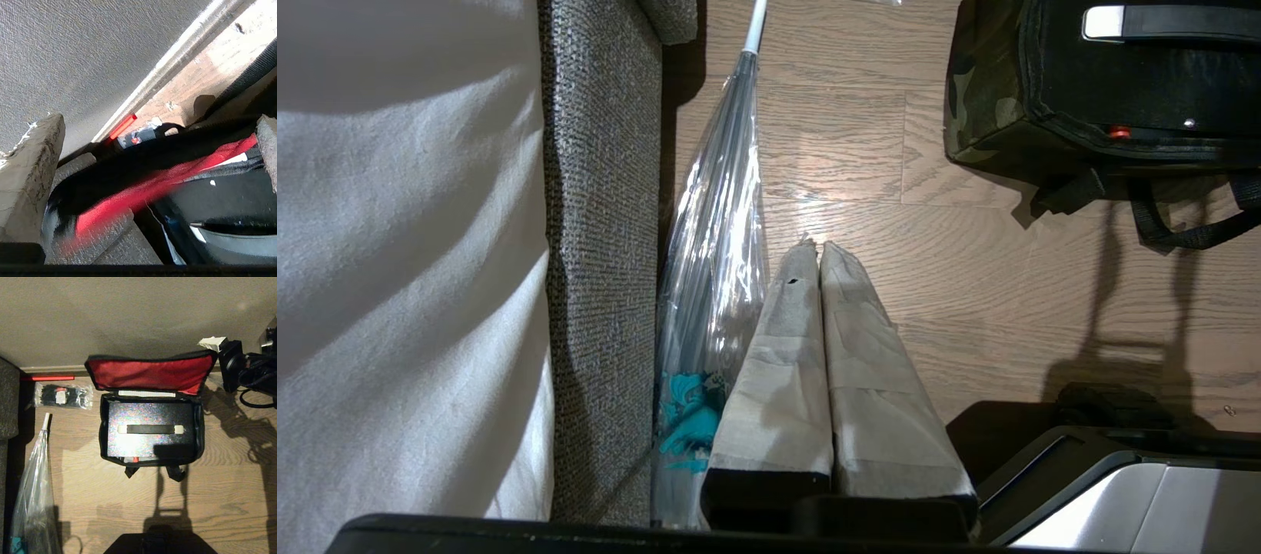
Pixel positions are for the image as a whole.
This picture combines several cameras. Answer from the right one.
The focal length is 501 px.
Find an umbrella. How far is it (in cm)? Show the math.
Location: (718, 231)
Endpoints: (666, 255), (766, 273)
Apparent size = √((766 - 666)² + (273 - 255)²) = 102 px
Actual size ≈ 11.2 cm
Depth = focal length × actual size / apparent size = 501 × 11.2 / 102 = 55.0 cm
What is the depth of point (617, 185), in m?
0.340
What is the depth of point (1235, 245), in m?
0.567
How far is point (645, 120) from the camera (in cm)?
40.7
